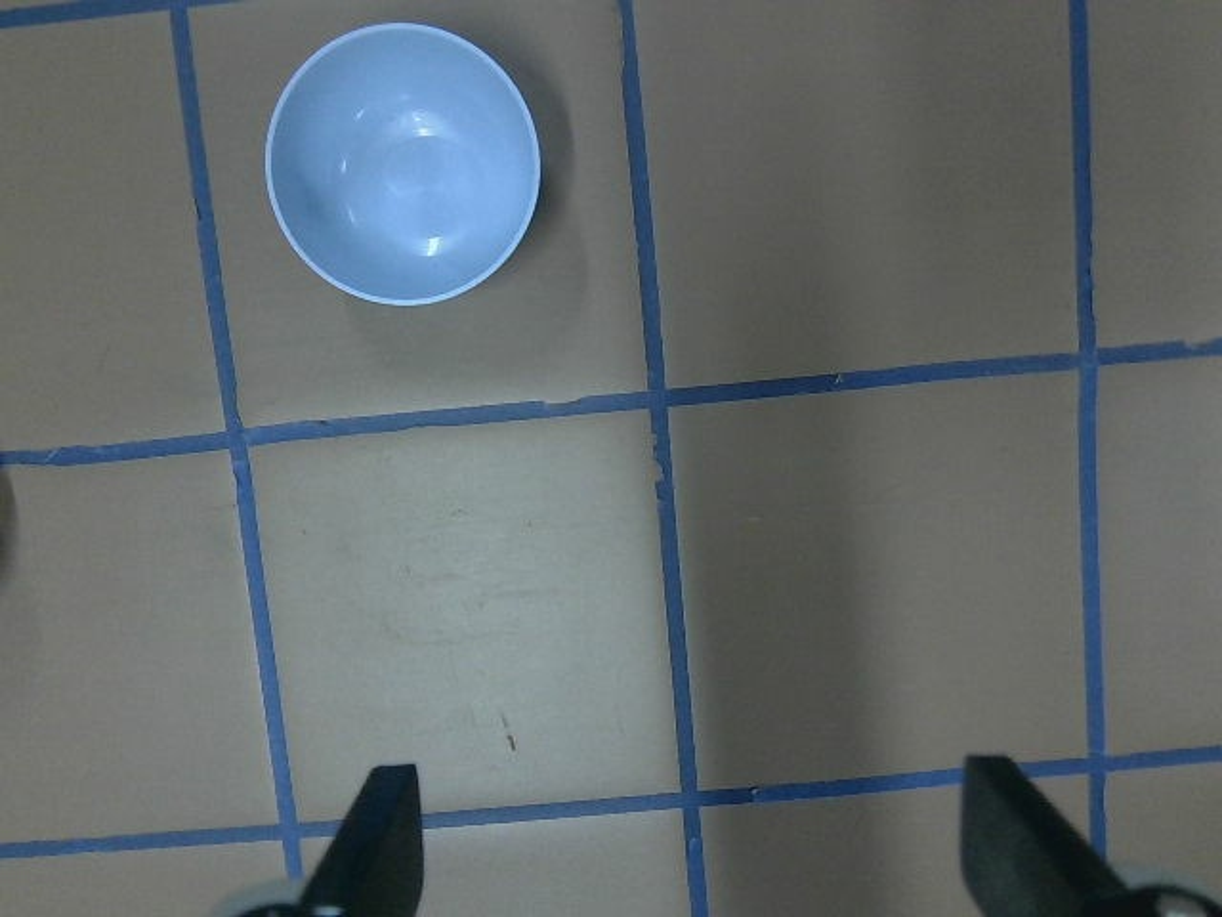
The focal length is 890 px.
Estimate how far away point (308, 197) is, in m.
0.46
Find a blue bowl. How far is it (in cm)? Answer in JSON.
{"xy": [401, 134], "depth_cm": 47.2}
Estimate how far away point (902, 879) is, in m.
0.53
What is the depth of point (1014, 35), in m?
0.47
